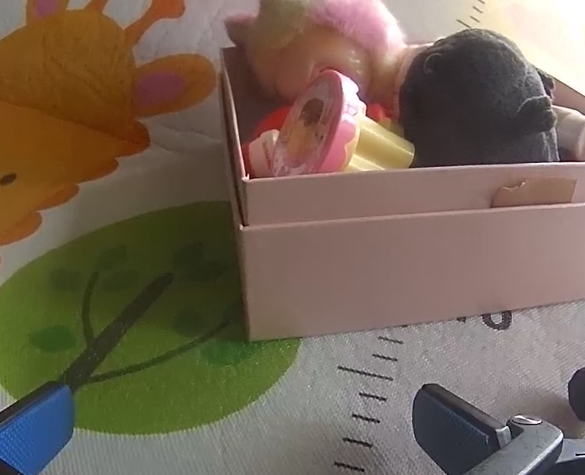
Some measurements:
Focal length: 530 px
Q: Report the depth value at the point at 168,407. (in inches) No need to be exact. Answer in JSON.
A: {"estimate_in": 7}
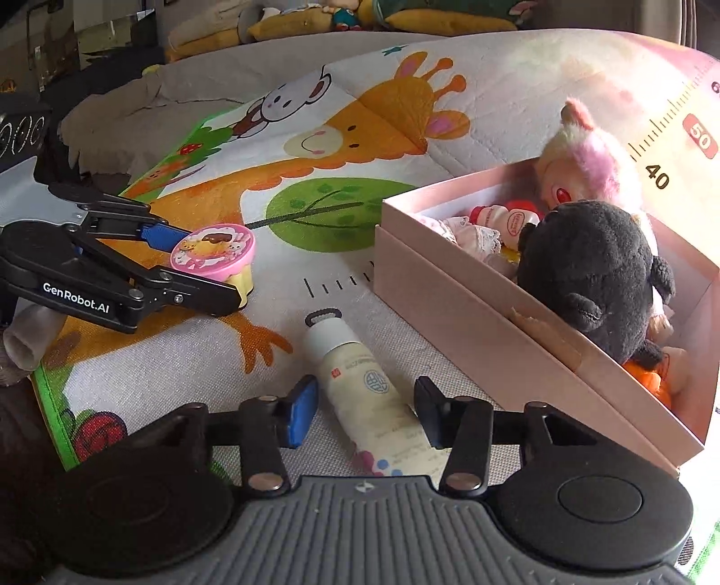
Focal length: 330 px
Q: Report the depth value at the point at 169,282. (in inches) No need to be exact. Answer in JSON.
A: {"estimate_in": 6}
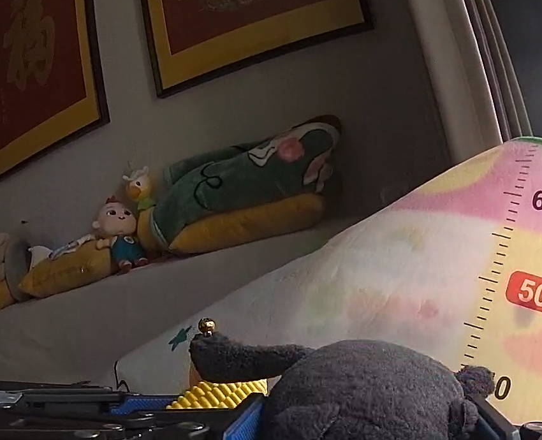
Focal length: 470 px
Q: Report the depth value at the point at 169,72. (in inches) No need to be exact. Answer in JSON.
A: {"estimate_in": 57}
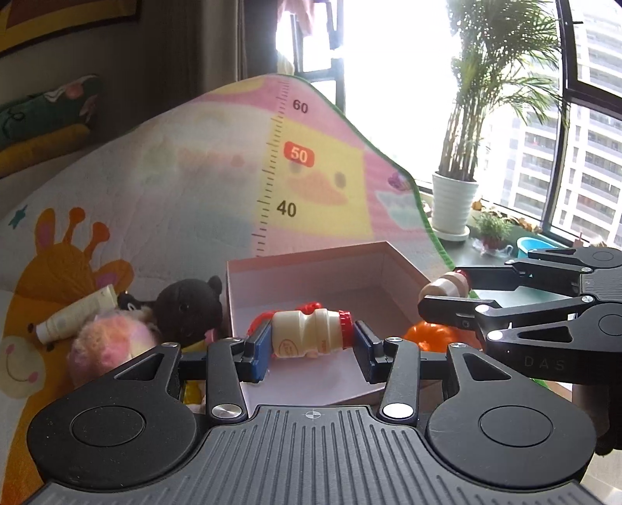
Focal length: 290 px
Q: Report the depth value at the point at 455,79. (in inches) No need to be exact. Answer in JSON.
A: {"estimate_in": 56}
